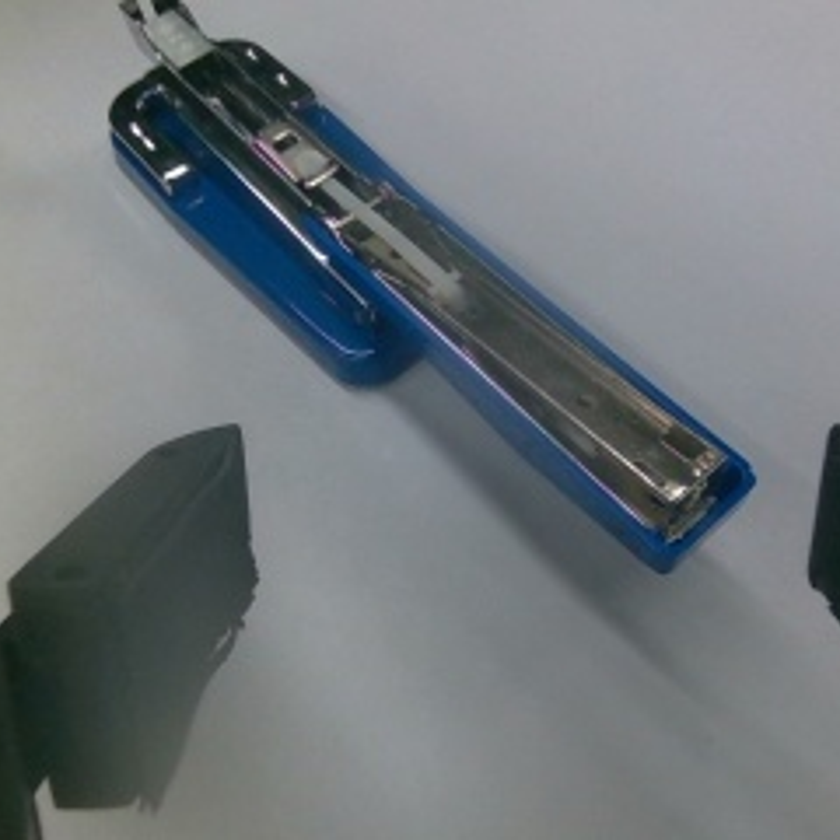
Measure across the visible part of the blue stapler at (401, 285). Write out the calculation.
Physical size ≈ 4.6 cm
Endpoints: (330, 368), (454, 225)
Size in pixels = √((454 - 330)² + (368 - 225)²) = 189 px
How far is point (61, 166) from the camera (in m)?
0.24
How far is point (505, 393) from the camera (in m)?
0.15
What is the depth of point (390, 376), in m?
0.19
